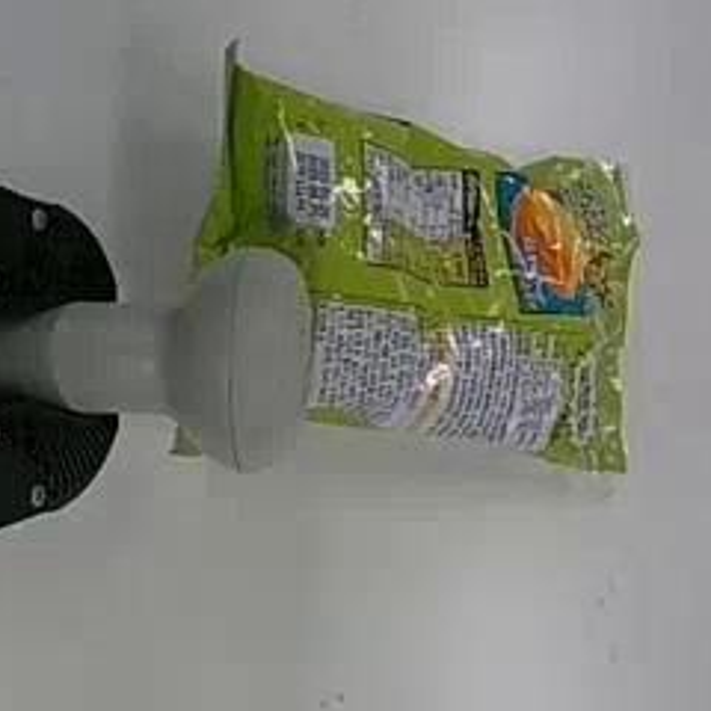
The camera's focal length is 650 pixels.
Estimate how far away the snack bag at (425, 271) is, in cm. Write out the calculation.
Actual span ≈ 13.8 cm
Edge pixels: (396, 429), (449, 144)
Span in pixels = √((449 - 396)² + (429 - 144)²) = 290 px
Depth = focal length · actual span / span in pixels = 650 · 13.8 / 290 = 30.9 cm
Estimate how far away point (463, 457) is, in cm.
33.3
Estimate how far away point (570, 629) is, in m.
0.34
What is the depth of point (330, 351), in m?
0.25
